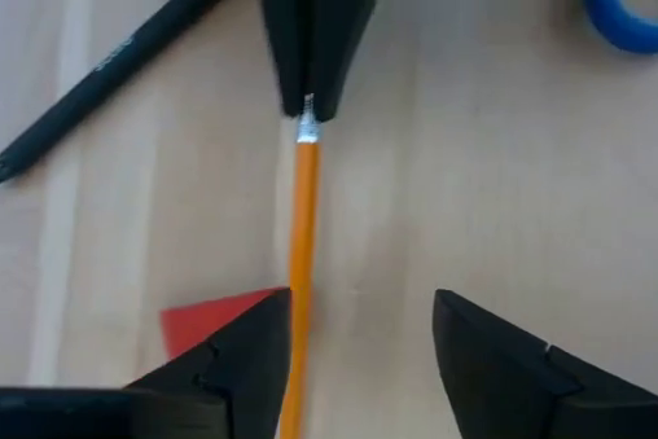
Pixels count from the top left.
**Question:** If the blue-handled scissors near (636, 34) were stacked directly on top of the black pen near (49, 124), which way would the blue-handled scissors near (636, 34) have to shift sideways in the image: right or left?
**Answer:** left

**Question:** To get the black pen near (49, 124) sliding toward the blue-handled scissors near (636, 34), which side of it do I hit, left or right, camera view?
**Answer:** left

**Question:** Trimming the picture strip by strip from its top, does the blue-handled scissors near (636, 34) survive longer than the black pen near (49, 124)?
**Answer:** no

